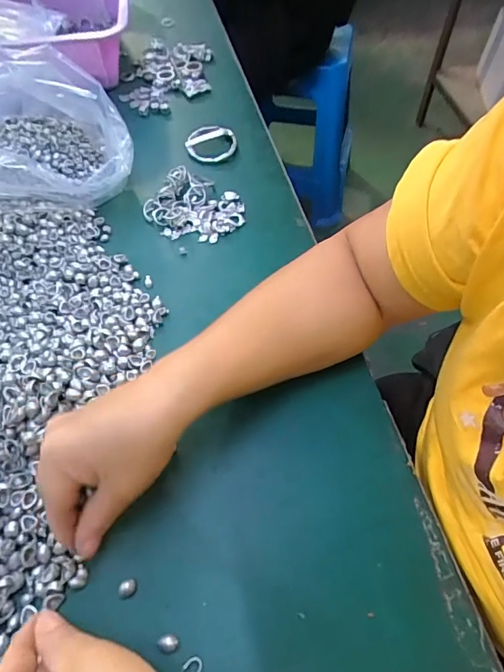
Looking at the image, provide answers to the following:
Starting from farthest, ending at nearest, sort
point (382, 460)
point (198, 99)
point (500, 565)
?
point (198, 99), point (382, 460), point (500, 565)

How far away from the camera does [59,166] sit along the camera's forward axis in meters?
0.469

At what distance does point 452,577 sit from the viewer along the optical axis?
0.287m

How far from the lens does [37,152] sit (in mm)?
464

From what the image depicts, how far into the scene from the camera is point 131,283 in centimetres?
42.2

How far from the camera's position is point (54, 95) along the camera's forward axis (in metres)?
0.470

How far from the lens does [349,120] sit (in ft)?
4.067

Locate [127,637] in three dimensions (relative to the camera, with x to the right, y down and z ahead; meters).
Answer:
(-0.075, 0.182, 0.270)

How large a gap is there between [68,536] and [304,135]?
53.15 inches

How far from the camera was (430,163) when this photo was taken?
0.286m

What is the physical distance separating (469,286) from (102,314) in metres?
0.289

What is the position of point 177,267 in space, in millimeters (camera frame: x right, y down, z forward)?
(-73, -67, 439)

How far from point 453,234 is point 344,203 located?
119.8 cm

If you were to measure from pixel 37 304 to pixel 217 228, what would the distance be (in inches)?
7.29

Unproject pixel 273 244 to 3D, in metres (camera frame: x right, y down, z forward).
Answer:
(0.022, -0.092, 0.455)

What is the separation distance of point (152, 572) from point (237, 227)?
319 mm

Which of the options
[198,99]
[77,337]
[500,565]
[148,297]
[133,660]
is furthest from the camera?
[198,99]

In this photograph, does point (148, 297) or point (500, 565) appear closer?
point (500, 565)

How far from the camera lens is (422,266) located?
28.5cm

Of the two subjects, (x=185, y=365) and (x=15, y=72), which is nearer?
(x=185, y=365)

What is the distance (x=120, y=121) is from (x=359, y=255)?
29.8cm

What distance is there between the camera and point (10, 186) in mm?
446
